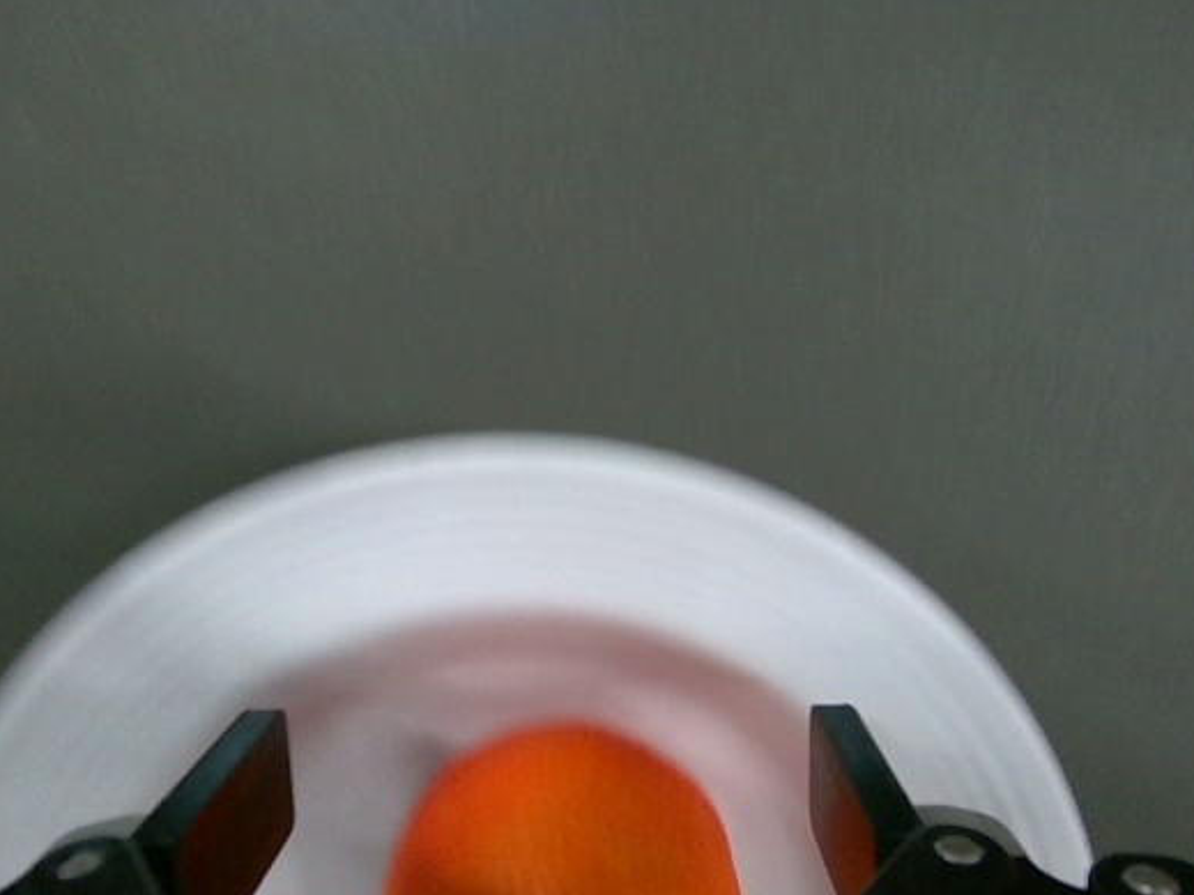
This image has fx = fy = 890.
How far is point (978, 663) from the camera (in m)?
0.17
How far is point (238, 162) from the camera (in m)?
0.17
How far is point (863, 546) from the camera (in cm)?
18.7
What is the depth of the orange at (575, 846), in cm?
16.1
